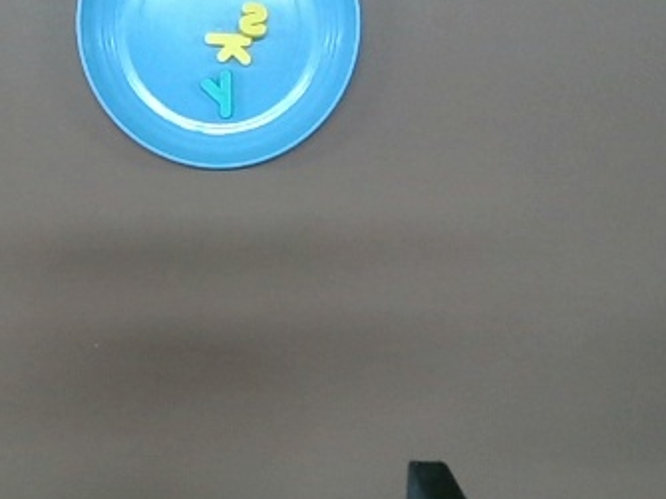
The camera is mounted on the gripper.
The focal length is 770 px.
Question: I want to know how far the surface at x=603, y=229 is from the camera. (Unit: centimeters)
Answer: 61.8

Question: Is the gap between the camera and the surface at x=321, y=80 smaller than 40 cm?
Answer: no

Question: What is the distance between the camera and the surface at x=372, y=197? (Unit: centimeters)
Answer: 58.9

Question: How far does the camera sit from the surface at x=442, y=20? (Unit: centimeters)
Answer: 56.4

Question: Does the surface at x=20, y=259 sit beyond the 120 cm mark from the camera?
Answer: no

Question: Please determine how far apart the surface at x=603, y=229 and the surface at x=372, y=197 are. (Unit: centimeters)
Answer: 17.9

